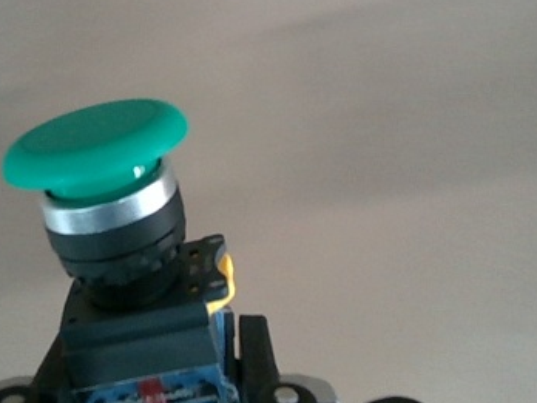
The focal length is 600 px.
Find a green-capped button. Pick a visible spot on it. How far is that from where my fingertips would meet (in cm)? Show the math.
Where the fingertips would meet: at (166, 348), depth ≈ 16.4 cm
Green-capped button: at (101, 150), depth ≈ 11.9 cm
Ahead = object depth − fingertip depth = 11.9 − 16.4 = -4.5 cm
Right of the fingertips ≈ -1.0 cm
Down from the fingertips ≈ -5.7 cm
Straight-line distance = √(ahead² + right² + down²) = √((-4.5)² + (-1.0)² + (-5.7)²) = 7.3 cm
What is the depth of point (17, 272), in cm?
26.3
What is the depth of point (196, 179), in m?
0.248
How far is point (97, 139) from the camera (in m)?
0.124
